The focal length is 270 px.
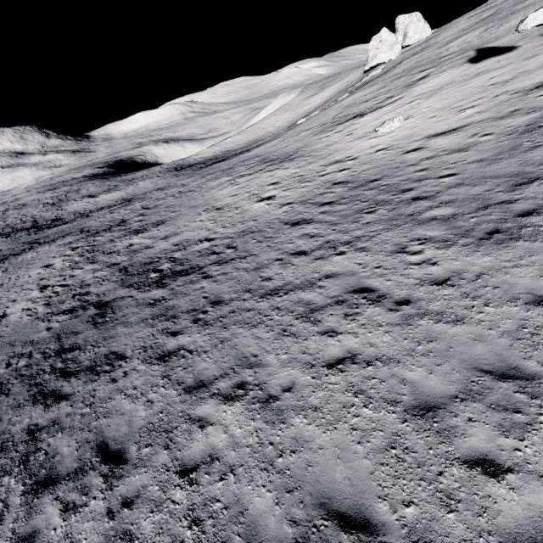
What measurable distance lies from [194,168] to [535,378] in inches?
2275

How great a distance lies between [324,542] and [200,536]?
2.27m

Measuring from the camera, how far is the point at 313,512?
15.6ft

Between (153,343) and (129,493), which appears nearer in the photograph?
(129,493)

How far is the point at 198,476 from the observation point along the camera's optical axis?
5.82m

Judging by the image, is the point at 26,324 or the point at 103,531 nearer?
the point at 103,531

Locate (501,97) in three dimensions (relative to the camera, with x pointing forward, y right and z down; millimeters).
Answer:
(16703, 14119, -10674)

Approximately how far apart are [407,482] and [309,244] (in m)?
9.17

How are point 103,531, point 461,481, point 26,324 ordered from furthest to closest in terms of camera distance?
point 26,324 > point 103,531 > point 461,481

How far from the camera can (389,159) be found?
665 inches

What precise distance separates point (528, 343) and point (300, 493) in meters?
5.70

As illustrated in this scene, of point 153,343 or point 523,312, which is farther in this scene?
point 153,343

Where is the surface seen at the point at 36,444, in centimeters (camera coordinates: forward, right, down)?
(786, -679, 500)

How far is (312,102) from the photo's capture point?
68.9 m

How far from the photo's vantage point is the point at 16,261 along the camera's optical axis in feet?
89.5

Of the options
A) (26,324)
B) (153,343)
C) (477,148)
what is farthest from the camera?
(26,324)

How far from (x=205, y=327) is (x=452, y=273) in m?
8.30

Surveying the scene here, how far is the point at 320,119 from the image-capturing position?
3488 cm

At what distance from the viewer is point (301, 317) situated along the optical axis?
28.9 feet

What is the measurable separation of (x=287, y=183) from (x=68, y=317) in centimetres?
1637

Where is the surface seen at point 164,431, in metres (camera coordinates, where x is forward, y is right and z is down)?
(6.97, -2.75, 4.11)

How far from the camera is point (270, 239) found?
14227mm

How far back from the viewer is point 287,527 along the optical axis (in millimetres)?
4695
